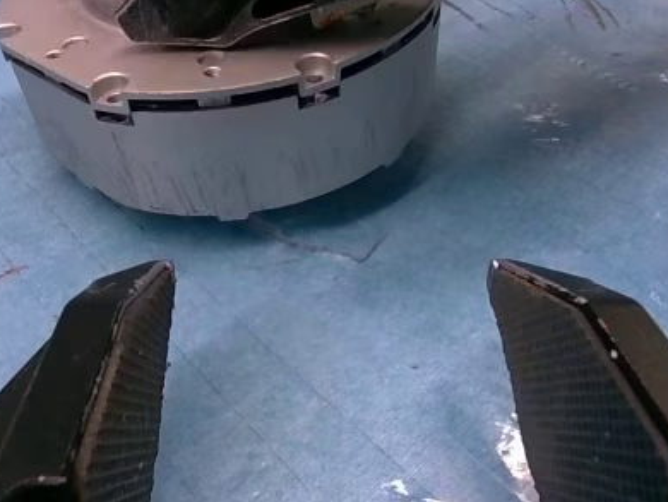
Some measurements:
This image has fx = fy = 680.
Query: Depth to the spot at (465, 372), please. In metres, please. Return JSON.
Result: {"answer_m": 0.120}
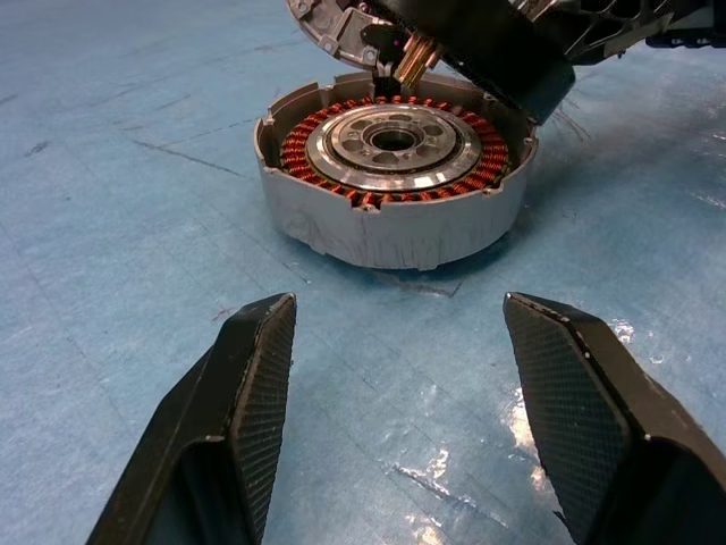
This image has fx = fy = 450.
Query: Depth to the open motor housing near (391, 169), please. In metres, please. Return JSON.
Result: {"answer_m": 0.142}
